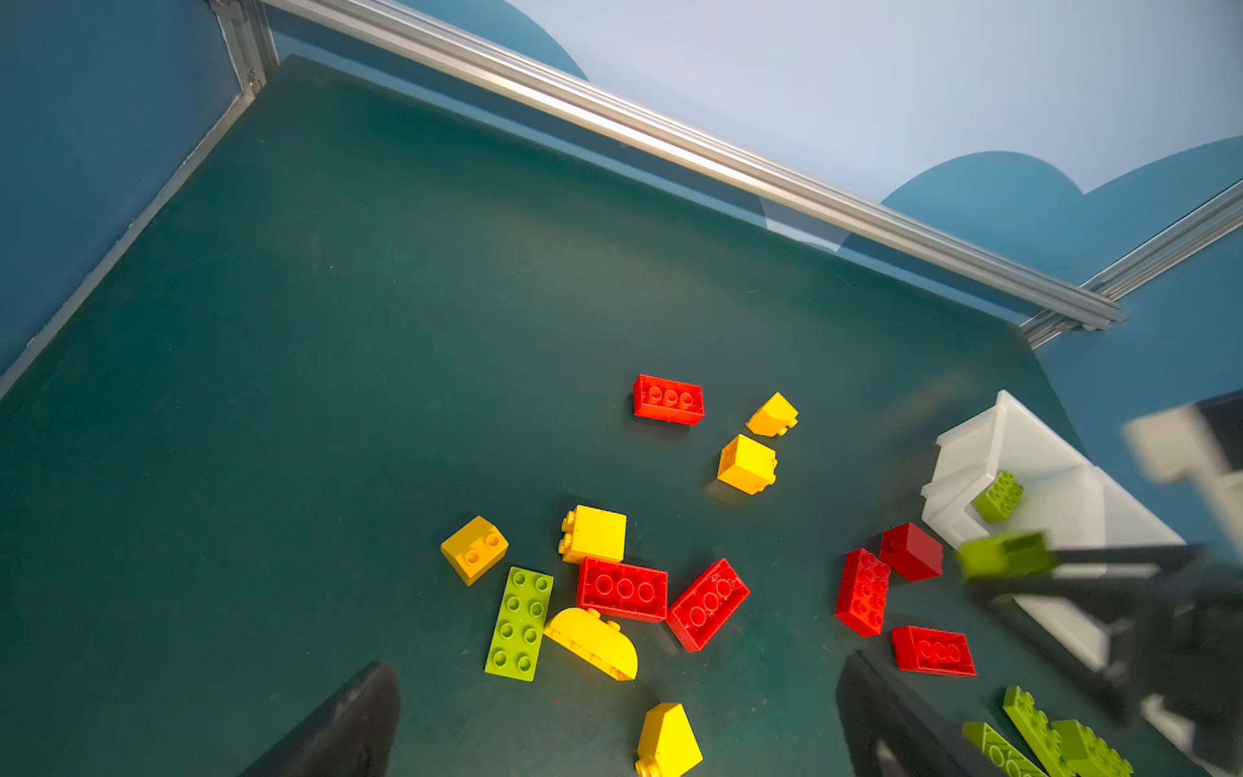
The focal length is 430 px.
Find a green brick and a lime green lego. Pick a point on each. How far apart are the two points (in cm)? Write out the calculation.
Green brick: pixel (528, 586), depth ~ 30.0 cm
Lime green lego: pixel (999, 751), depth ~ 34.5 cm
Gap across the image ~ 39.2 cm
Depth gap = 34.5 - 30.0 = 4.5 cm
Distance = sqrt(gap across the image**2 + depth gap**2) = sqrt(39.2**2 + 4.5**2) = 39.5 cm
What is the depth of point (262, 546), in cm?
27.1
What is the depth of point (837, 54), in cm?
47.2
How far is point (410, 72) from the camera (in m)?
0.478
